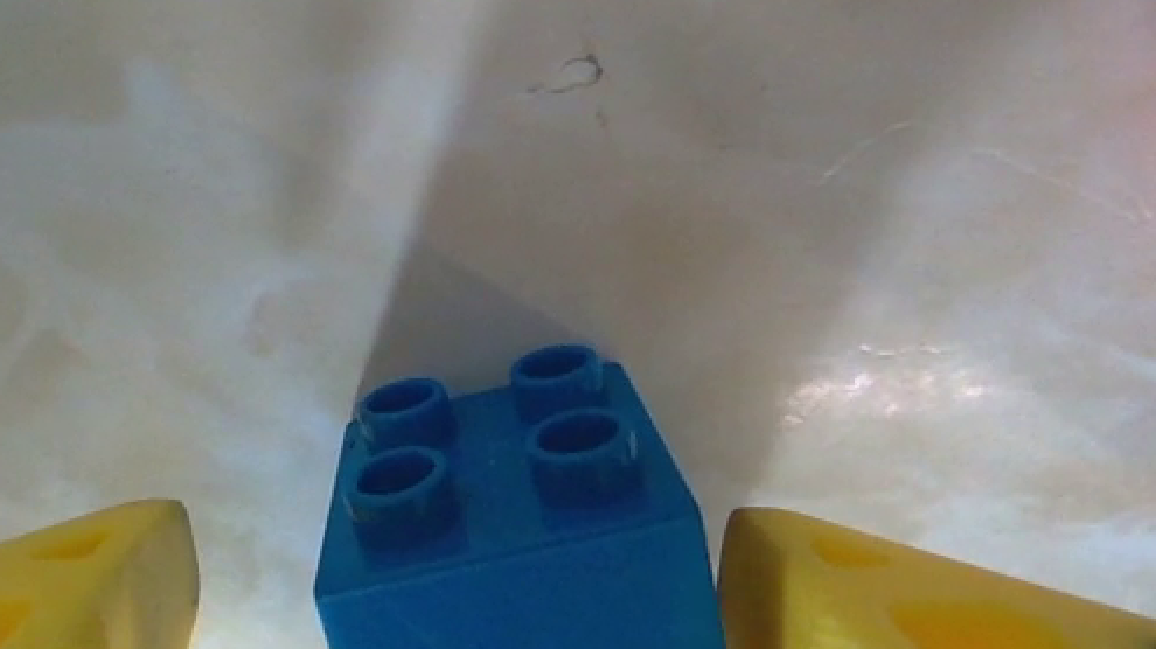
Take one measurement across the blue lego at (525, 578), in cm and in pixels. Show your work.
Actual size: about 3.2 cm
Endpoints: (321, 616), (705, 546)
Size in pixels = sqrt((705 - 321)^2 + (616 - 546)^2) = 390 px
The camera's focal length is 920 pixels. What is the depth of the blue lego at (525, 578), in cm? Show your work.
Distance = focal length * actual size / size in pixels = 920 * 3.2 / 390 = 7.5 cm
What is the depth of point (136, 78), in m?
0.094
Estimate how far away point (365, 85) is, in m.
0.095
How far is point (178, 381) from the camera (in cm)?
10.2
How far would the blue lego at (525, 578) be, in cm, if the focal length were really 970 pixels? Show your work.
Distance = focal length * actual size / size in pixels = 970 * 3.2 / 390 = 8.0 cm
